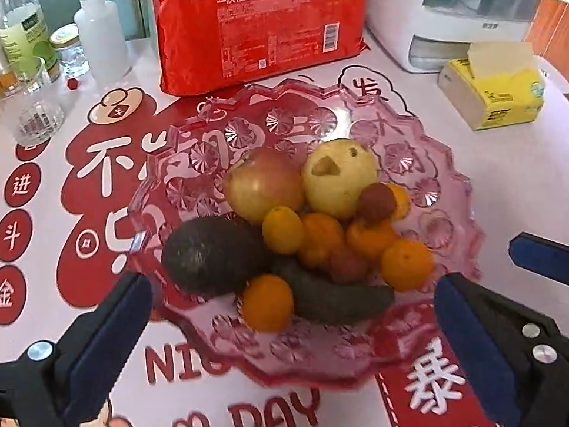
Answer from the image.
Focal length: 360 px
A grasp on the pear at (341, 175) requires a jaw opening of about 6 centimetres.
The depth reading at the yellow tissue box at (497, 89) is 41 centimetres.
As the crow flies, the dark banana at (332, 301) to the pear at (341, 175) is 10 centimetres.
